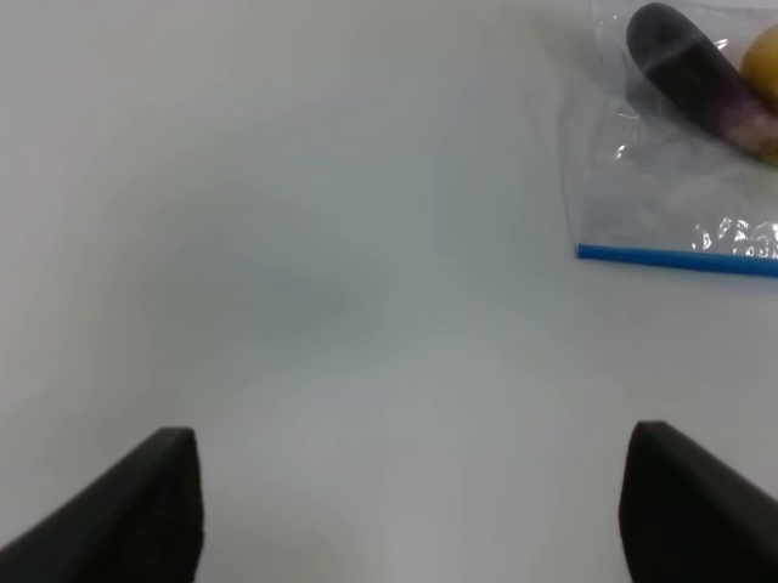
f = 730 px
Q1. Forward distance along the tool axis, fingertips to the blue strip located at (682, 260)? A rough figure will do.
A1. 30 cm.

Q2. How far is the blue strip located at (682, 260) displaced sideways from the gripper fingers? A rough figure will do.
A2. 16 cm right.

